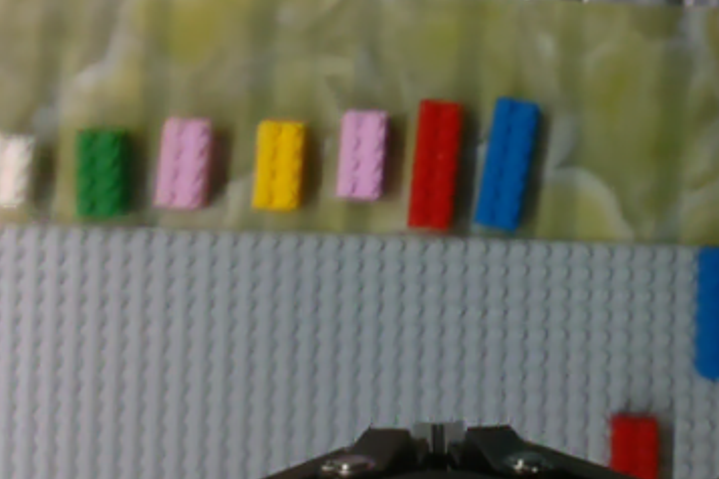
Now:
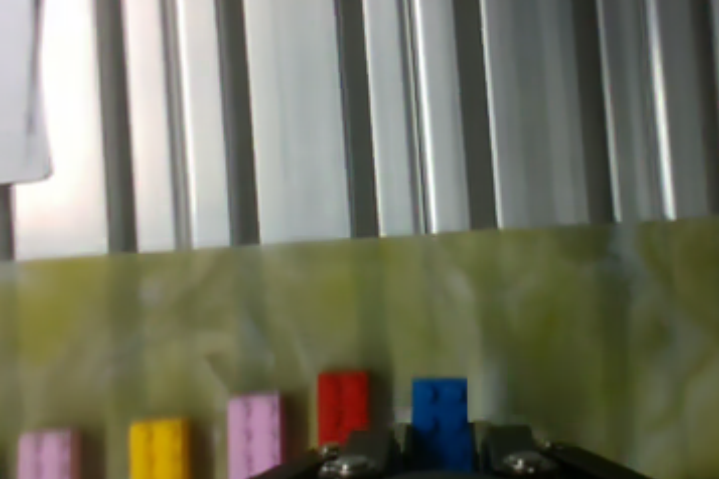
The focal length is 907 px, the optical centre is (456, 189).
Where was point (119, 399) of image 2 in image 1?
[251, 102]
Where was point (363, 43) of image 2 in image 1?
out of view
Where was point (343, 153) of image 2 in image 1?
out of view
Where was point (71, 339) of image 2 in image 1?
[214, 46]
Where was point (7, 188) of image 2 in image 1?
out of view
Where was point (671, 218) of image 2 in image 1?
out of view
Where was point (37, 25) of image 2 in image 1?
out of view
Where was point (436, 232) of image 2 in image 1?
out of view
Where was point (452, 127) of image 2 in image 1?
out of view
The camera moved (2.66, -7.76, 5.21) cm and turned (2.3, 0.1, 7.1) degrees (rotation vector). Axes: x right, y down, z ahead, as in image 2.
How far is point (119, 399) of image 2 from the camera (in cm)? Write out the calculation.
In image 1: (251, 102)
Lens distortion: small
Corrected for the turn = (251, 102) rotated by (-2.3, -0.1, -7.1) degrees = (243, 165)
Parallax in y = 165 - 399 = -234 px
Pixels from centre = 165 - 189 = -24 px
Depth = (focal length × move down - pixels from centre × move ahead) / parallax = (907 × (-7.76) - (-24) × 5.21) / (-234) = (-7038.32 - (-125.04)) / (-234) = -6913.28 / (-234) = 29.5 cm
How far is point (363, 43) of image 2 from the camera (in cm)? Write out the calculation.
In image 1: out of view, so can't triangulate
Estimated depth ≈ 30.6 cm
